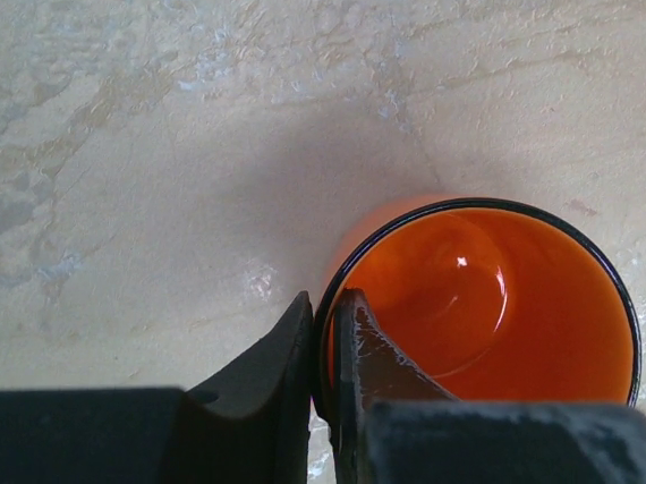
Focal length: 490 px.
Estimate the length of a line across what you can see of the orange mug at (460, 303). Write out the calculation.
True size ≈ 8.4 cm
Opposite edges: (316, 312), (627, 294)
Size in the image = √((627 - 316)² + (312 - 294)²) = 312 px
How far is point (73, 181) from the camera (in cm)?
19.9
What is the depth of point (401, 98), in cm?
20.3
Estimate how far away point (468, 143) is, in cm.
20.7
